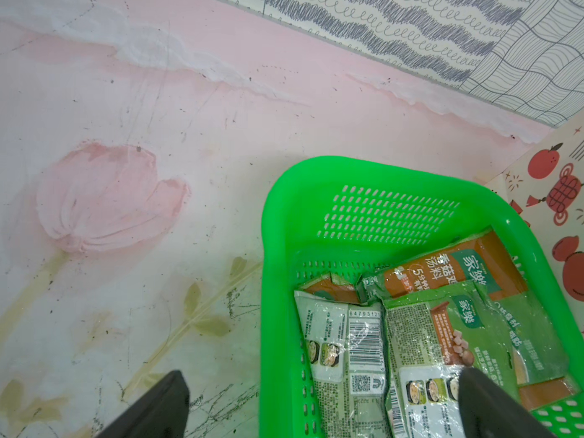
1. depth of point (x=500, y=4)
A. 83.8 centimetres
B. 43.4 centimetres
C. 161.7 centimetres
B
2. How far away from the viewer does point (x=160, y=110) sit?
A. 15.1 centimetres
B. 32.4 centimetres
B
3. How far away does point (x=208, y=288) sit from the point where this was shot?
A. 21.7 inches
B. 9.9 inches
B
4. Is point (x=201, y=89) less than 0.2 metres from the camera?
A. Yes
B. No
B
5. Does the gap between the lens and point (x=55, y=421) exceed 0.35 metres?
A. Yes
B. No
B
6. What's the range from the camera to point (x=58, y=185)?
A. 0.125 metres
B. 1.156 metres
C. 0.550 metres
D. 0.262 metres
D
